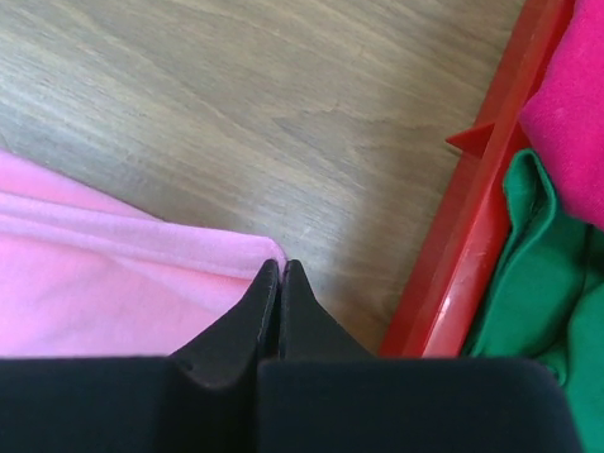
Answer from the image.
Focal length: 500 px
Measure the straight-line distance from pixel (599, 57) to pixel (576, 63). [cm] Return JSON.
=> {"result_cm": 0.8}
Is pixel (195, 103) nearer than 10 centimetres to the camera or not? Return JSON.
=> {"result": false}
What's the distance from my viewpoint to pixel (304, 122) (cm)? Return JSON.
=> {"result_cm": 23.3}
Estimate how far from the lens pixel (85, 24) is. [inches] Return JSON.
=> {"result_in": 8.5}
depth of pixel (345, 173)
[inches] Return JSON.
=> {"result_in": 9.3}
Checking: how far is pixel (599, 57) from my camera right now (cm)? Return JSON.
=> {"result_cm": 13.7}
